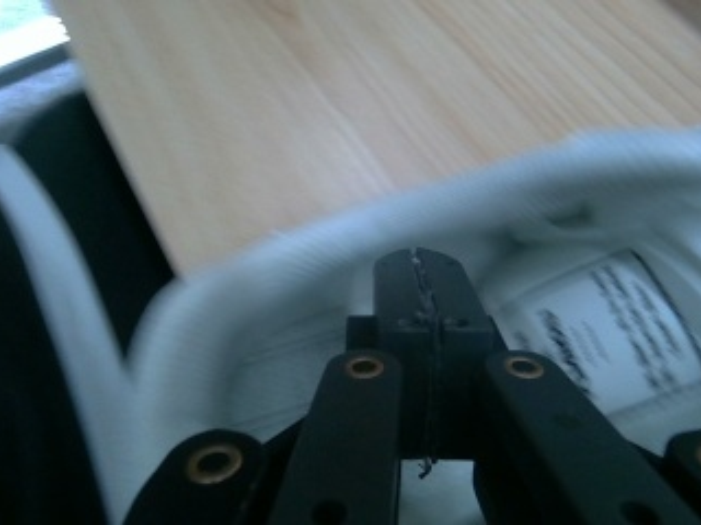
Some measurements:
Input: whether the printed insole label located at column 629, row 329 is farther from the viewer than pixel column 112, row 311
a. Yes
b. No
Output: b. No
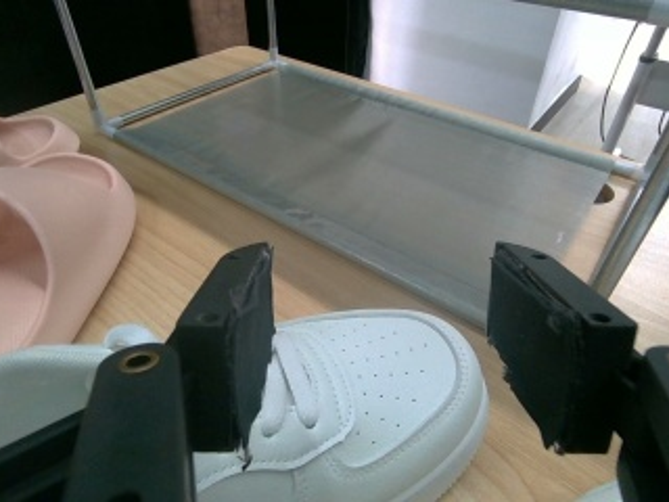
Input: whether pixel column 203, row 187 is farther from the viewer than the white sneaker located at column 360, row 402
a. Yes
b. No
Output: a. Yes
